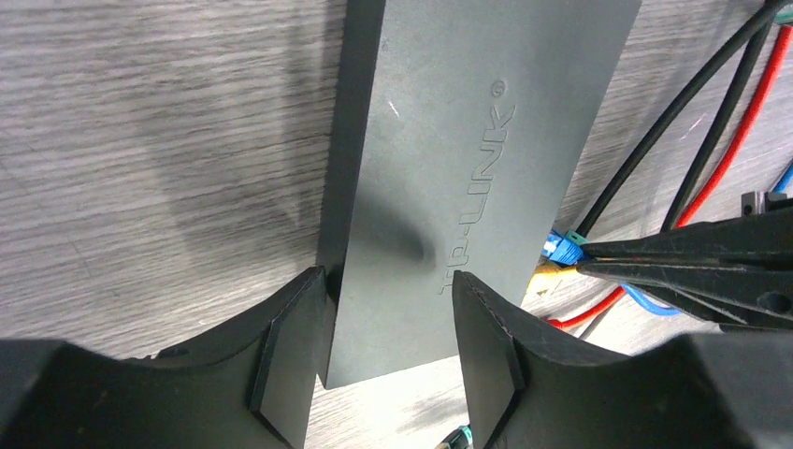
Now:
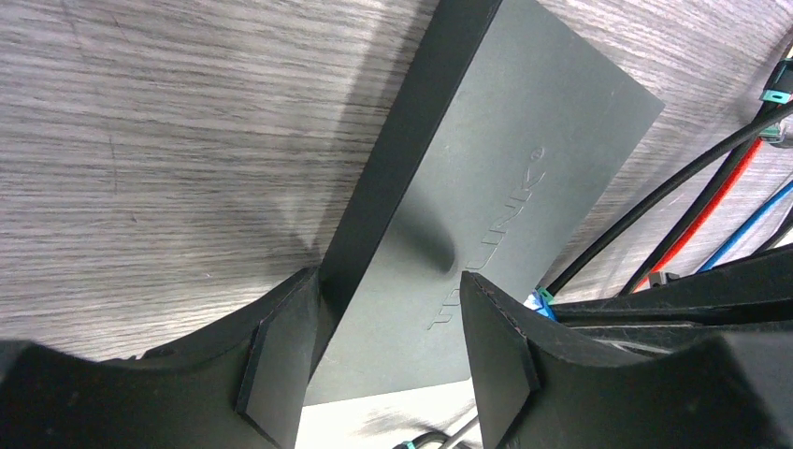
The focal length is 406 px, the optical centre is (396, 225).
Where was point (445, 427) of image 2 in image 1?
hidden
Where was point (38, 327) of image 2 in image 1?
hidden
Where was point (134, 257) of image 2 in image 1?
[130, 324]
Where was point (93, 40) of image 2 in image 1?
[21, 168]
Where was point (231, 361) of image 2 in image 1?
on the gripper
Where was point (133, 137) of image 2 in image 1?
[86, 231]
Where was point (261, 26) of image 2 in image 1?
[154, 110]
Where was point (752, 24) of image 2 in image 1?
out of view
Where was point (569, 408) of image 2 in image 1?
on the gripper
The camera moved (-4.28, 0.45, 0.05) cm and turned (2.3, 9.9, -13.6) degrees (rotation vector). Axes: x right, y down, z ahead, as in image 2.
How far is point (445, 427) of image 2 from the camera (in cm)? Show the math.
In image 1: hidden, so can't triangulate
Depth ≈ 31.5 cm
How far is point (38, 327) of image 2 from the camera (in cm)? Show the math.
In image 1: hidden, so can't triangulate
Depth ≈ 11.8 cm
